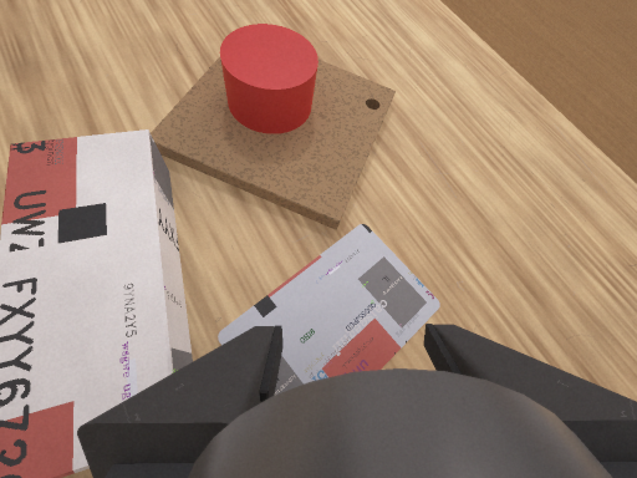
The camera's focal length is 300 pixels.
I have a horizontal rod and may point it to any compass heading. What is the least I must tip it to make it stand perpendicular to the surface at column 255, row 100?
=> 0°
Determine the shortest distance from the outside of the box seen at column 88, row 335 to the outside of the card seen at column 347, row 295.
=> 0.4 inches
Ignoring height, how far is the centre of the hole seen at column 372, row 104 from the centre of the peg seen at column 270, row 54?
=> 2.3 inches
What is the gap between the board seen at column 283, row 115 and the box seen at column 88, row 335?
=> 0.3 inches
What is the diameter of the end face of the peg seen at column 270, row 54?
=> 1.8 inches
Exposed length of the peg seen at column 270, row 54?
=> 1.1 inches
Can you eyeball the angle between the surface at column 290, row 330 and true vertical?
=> 90°
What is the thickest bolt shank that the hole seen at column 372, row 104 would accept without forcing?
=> 0.3 inches
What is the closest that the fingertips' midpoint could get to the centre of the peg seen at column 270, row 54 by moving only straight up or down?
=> 5.1 inches
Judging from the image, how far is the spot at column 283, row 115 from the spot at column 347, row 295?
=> 3.6 inches
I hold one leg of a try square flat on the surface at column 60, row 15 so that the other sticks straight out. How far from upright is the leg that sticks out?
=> 0°
